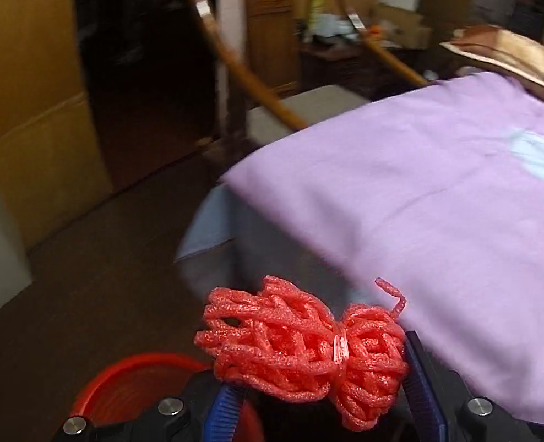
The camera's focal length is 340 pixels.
Input: Let me know the depth of pixel 347,9. (in centimetres) Reply in plain English.
Output: The z-distance from the camera to pixel 347,9 is 90.6 centimeters.
Input: i need the depth for pixel 220,247
(in centimetres) Reply in plain English.
Output: The estimated depth of pixel 220,247 from the camera is 27.5 centimeters.
Input: the depth at pixel 142,303, in centimetres? Reply in plain English.
Output: Pixel 142,303 appears at a camera distance of 103.0 centimeters.
Input: Between pixel 50,205 and pixel 79,371, which is further from where the shot was taken? Reply in plain English.
Output: As for pixel 79,371 and pixel 50,205, the farther away is pixel 50,205.
Input: From this vantage point, how far off is pixel 302,4, in centimetres? Reply in plain English.
Output: Pixel 302,4 sits 170.3 centimeters from the camera.
Input: How much distance separates the camera from pixel 320,377, in centimetres? Reply in plain English.
Output: The camera depth at pixel 320,377 is 8.9 centimeters.
Input: How far does pixel 79,371 sit from pixel 142,303, in centimetres? Reply in plain English.
Output: A straight line from pixel 142,303 to pixel 79,371 would be 31.5 centimeters long.
